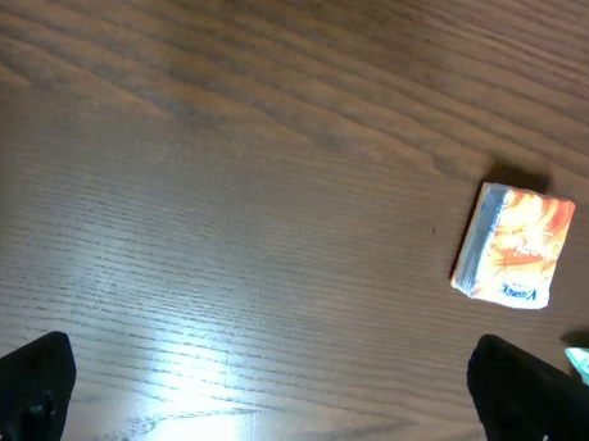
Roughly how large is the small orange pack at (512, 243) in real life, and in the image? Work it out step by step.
True size: about 7.2 cm
Endpoints: (495, 302), (528, 190)
Apparent size = sqrt((528 - 495)^2 + (302 - 190)^2) = 117 px
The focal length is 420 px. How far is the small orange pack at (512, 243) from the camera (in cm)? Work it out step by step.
Depth = focal length * true size / apparent size = 420 * 7.2 / 117 = 25.8 cm
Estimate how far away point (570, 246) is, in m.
0.299
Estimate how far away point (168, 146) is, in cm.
24.2
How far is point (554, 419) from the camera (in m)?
0.068
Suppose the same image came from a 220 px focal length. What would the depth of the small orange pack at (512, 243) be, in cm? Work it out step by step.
Depth = focal length * true size / apparent size = 220 * 7.2 / 117 = 13.5 cm
